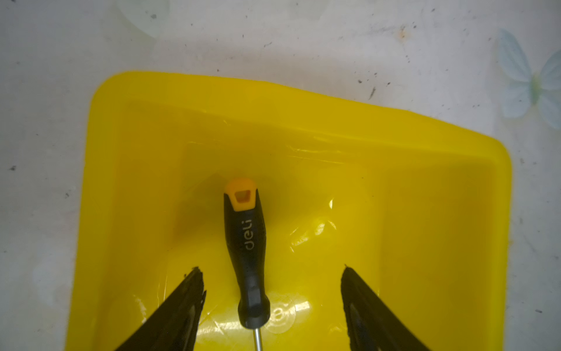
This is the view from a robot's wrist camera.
distance, fingertips to the bright yellow rectangular plastic bin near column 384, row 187: 112 millimeters.
fingertip approach offset of the screwdriver: 30 millimeters.
lateral correction for the screwdriver: Left.
fingers-to-screwdriver vertical offset, gripper frame: Up 9 millimeters.
